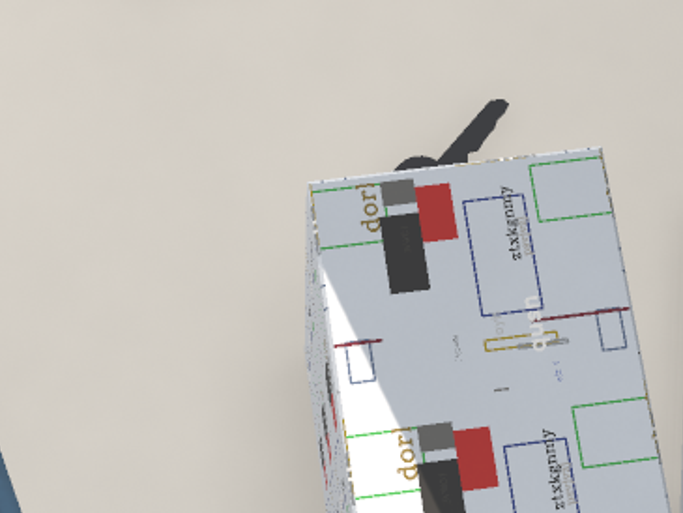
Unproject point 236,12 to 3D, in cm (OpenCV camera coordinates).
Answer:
(-3.5, -8.0, 47.6)

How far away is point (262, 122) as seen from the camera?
0.466 metres

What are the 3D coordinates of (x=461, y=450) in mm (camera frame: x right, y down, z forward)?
(23, 38, 275)

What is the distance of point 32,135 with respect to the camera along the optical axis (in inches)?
18.19

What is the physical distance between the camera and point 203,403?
43.9 cm

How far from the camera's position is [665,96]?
47.2cm

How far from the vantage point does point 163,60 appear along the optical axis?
1.544 feet

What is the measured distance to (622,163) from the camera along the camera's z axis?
0.465m

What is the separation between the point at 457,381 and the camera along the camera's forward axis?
27.9 centimetres

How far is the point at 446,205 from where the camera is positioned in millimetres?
289

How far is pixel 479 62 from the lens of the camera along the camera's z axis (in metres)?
0.474
